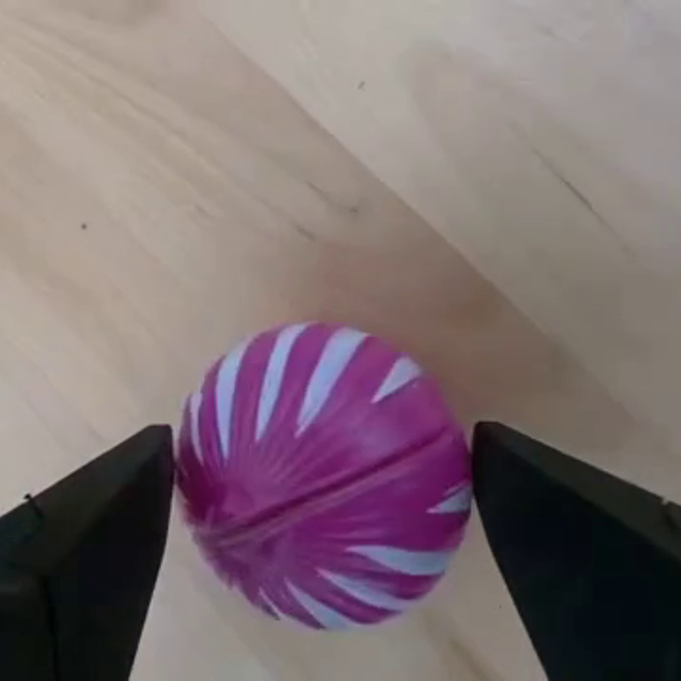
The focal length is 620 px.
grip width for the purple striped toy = 50 mm
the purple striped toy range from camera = 95 mm
